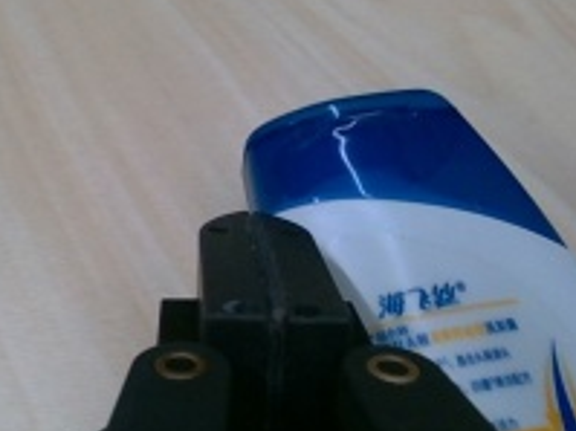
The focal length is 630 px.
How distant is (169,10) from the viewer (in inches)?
6.94

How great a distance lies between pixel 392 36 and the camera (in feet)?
0.57

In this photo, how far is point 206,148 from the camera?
0.511ft

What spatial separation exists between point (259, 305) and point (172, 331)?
0.045ft

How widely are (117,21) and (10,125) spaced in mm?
43

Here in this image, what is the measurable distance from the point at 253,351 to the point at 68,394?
6.9 centimetres

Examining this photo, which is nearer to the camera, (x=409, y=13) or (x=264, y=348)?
(x=264, y=348)

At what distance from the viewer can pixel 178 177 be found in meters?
0.15

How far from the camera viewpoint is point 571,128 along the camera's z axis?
0.532 ft

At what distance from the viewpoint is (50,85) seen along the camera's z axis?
163 millimetres

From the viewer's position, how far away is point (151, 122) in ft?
0.52

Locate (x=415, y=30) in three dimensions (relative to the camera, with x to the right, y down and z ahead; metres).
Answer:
(0.033, -0.049, 0.175)

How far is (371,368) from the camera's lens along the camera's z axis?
7.2 centimetres

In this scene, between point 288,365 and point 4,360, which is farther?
point 4,360

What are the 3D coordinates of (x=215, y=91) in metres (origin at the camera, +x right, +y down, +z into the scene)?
(-0.019, -0.033, 0.164)

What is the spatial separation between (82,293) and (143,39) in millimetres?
75

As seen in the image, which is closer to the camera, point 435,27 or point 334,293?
point 334,293
